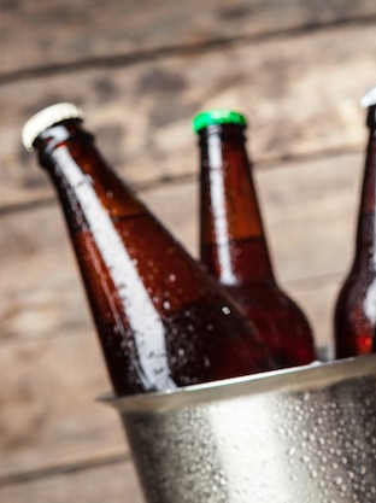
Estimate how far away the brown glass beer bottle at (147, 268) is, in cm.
67.0
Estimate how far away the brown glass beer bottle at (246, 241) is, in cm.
76.3
